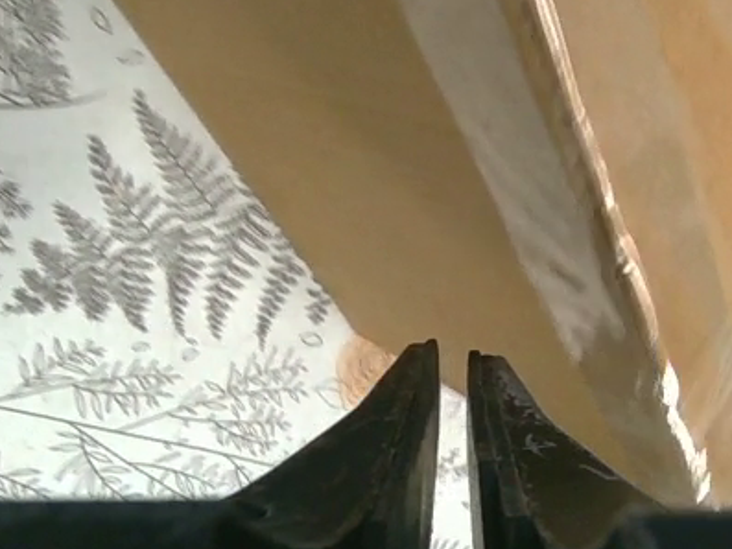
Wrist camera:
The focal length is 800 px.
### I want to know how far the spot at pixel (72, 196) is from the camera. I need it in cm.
About 23.4 cm.

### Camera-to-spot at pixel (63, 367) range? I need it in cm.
About 24.7 cm.

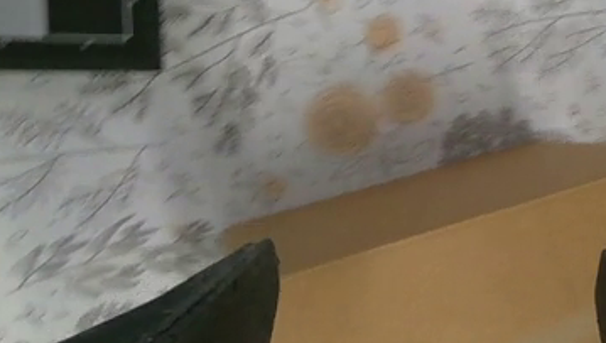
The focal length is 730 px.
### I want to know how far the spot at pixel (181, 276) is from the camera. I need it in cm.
About 40.0 cm.

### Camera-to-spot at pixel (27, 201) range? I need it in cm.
About 38.8 cm.

